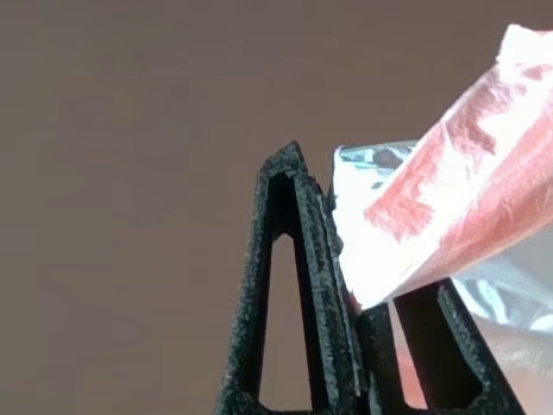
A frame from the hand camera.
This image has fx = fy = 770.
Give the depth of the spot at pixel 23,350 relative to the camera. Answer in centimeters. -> About 66.5 cm from the camera.
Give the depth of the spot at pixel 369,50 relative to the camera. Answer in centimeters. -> About 74.0 cm from the camera.
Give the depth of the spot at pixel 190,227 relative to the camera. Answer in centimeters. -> About 69.6 cm from the camera.
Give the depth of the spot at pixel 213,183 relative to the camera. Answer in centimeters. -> About 69.8 cm from the camera.
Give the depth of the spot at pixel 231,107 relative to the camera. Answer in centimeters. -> About 69.1 cm from the camera.
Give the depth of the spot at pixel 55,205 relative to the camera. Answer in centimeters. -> About 65.3 cm from the camera.
